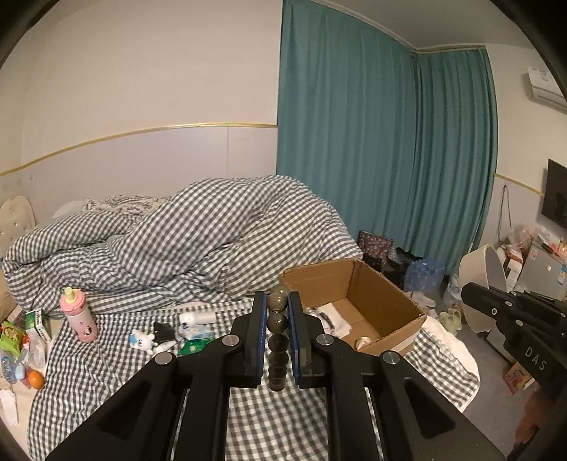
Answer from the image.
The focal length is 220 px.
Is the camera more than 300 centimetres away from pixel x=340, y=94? No
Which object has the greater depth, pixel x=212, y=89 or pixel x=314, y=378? Pixel x=212, y=89
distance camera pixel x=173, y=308 57.3 centimetres
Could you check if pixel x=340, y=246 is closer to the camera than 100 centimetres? Yes
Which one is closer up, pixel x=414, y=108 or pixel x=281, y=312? Pixel x=281, y=312
